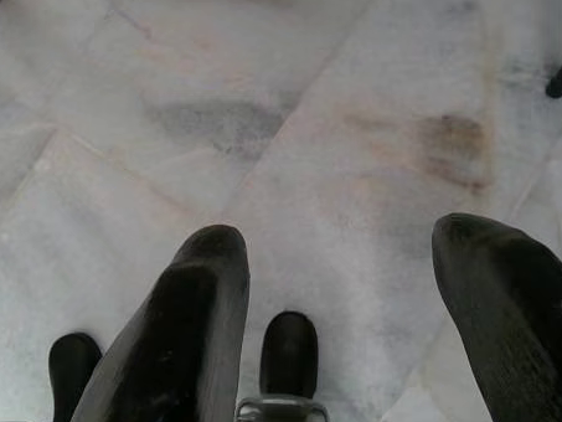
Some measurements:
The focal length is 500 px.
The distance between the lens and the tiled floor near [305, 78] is 71.0 centimetres.
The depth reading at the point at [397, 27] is 70.8 centimetres.
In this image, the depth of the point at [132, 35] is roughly 74.5 centimetres.
